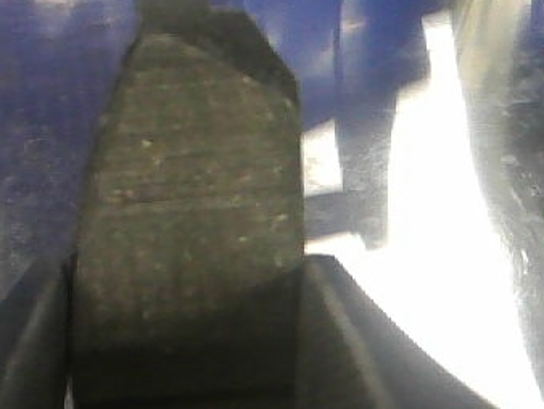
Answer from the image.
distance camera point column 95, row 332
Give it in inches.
4.4 in
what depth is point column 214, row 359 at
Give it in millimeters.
116 mm
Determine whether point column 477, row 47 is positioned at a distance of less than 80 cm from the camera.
yes
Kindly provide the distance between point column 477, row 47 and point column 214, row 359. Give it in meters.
0.508 m
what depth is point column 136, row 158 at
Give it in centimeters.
10.9 cm
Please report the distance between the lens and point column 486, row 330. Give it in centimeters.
41.4 cm
